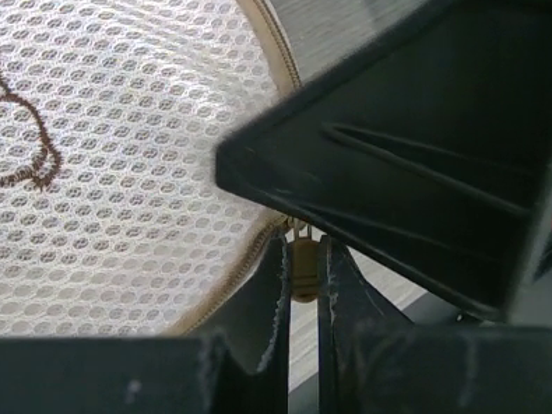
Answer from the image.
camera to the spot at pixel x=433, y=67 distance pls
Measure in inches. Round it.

4 inches

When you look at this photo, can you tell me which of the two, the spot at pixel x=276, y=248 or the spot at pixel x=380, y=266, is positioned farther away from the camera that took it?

the spot at pixel x=380, y=266

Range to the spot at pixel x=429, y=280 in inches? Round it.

4 inches

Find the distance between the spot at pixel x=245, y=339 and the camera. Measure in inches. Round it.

3 inches

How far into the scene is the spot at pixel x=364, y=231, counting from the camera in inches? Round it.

5 inches

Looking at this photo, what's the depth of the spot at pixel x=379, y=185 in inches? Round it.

5 inches

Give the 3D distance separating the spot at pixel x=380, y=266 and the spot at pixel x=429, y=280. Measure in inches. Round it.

8 inches

